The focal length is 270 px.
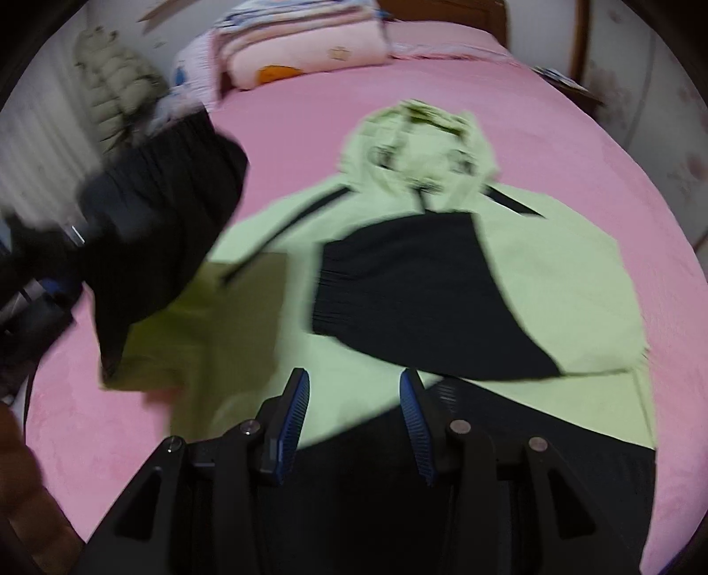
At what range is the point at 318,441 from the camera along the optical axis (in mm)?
204

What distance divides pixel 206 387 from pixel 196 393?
0.015 metres

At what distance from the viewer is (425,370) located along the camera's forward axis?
0.717 feet

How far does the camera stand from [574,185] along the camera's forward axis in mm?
326

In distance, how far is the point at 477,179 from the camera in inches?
12.18

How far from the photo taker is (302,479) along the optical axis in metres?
0.188

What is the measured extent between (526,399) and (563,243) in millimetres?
208

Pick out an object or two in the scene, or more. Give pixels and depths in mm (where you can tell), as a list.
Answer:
- pink bed (310, 115): 523 mm
- padded coat (116, 83)

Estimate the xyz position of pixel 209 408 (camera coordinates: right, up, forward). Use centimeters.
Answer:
(-14.3, -10.3, 22.5)

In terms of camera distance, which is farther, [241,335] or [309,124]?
[309,124]

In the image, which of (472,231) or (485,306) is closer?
(485,306)

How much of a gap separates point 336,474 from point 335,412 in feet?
0.179

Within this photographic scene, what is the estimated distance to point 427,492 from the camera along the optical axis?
17.3cm

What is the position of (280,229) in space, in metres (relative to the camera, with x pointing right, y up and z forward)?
(-0.093, 0.092, 0.319)

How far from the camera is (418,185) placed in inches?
13.27

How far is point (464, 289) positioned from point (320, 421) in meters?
0.182

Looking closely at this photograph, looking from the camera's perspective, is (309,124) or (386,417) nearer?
(386,417)

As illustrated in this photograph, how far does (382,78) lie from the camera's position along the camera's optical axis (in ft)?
2.075
